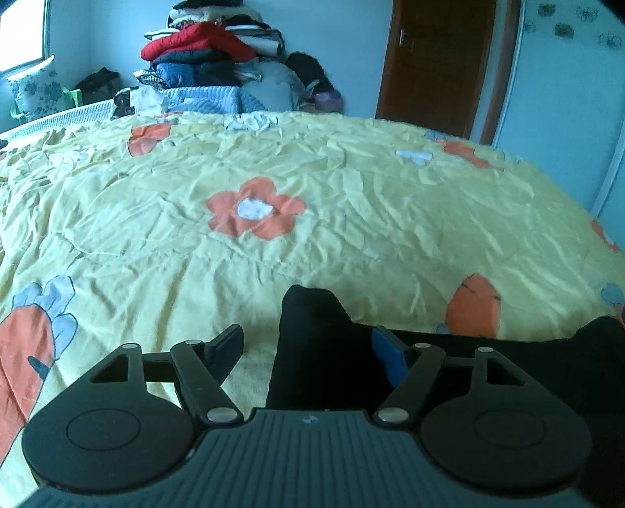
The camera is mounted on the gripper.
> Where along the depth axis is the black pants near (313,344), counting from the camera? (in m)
0.14 m
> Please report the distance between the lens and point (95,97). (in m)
1.62 m
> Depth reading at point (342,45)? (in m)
1.76 m
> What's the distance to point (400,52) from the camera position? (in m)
1.73 m
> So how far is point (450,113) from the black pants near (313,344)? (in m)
2.58 m
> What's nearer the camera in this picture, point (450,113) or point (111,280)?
Point (111,280)
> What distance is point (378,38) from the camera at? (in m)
1.71 m
